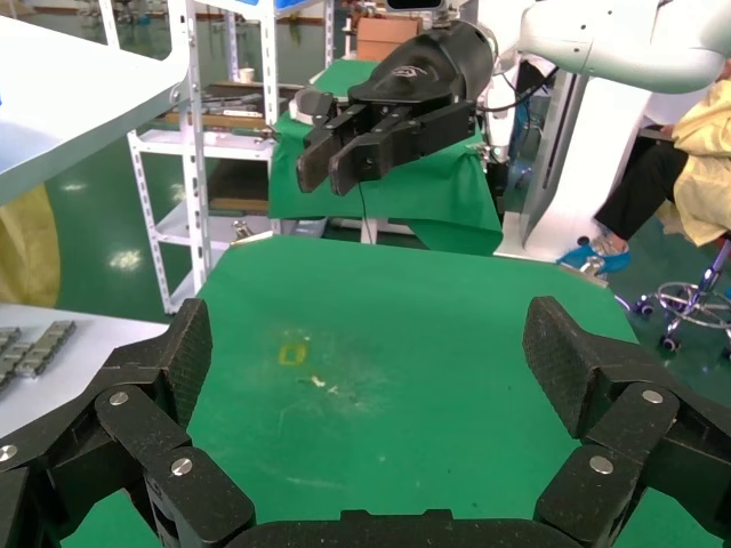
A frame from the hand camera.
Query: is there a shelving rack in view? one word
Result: Yes
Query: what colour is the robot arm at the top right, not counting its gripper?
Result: The arm is white.
Query: distance from camera to the table near (383, 344)?
Result: 61.8 cm
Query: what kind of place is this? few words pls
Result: Robotics lab or workshop
